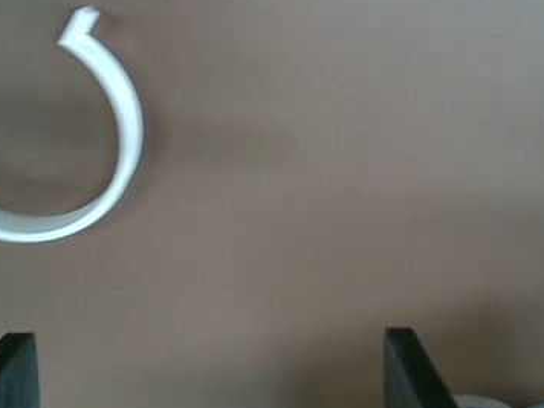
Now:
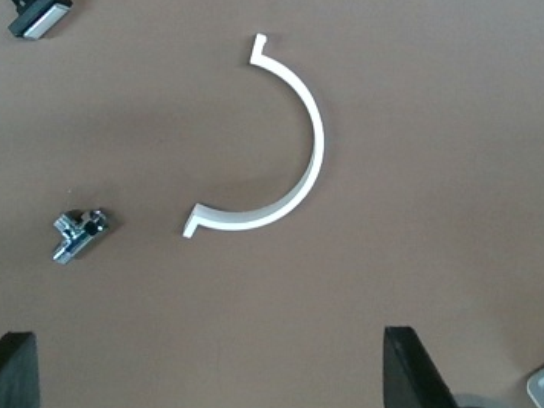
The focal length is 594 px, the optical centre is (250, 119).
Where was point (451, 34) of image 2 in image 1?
[327, 81]
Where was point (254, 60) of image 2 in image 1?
[67, 40]
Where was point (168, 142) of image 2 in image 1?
out of view
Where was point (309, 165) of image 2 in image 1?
[112, 184]
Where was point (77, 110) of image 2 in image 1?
out of view
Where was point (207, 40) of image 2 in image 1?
out of view
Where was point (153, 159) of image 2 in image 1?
out of view
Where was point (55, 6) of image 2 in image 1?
out of view
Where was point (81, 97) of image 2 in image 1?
out of view
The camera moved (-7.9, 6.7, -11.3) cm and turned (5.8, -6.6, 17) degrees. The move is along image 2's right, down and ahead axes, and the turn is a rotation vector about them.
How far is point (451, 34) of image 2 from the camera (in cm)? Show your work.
In image 1: (327, 81)
Lens distortion: small
With the camera's turn undone = (327, 81) rotated by (-5.8, 6.6, -17) degrees = (391, 109)
Parallax in y = 109 - 34 = 75 px
Pixels from centre = 109 - 119 = -10 px
Depth = (focal length · move down - pixels from centre · move ahead) / parallax = (594 · 6.7 - (-10) · (-11.3)) / 75 = (3979.8 - 113) / 75 = 3866.8 / 75 = 51.6 cm
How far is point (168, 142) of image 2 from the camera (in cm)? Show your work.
In image 1: out of view, so can't triangulate
Depth by eye ≈ 54.3 cm
